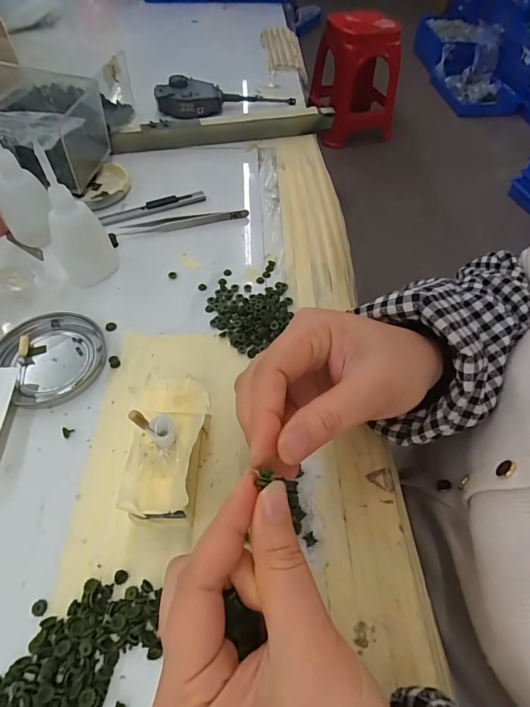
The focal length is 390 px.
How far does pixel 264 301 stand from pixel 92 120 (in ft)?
1.058

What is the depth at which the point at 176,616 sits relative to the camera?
136mm

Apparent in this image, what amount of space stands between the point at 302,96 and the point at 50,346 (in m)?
0.511

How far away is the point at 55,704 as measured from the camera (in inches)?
7.15

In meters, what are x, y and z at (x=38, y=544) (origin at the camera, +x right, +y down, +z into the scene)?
(-0.128, 0.108, 0.224)

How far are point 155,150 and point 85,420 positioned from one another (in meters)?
0.349

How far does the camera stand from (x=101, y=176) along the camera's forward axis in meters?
0.432

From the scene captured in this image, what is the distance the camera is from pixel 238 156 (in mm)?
475

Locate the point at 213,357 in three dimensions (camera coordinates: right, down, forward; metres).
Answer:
(-0.039, 0.002, 0.296)

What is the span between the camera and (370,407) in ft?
0.599

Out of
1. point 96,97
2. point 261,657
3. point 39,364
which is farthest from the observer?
point 96,97

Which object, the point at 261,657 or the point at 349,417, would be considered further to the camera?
the point at 349,417

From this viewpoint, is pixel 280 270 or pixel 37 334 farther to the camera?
pixel 280 270

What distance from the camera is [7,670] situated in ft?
0.626

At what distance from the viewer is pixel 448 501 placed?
27.2cm

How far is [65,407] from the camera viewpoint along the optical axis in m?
0.271

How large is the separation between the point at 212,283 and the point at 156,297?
5.0cm

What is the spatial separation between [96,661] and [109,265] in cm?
27.7

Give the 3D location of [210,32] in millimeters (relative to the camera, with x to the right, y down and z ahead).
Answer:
(-122, -722, 856)

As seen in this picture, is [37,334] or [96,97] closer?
[37,334]

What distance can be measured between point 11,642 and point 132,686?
6.4cm

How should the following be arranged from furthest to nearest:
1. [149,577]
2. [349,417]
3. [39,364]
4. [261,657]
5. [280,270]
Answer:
[280,270]
[39,364]
[149,577]
[349,417]
[261,657]

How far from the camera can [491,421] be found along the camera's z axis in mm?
233
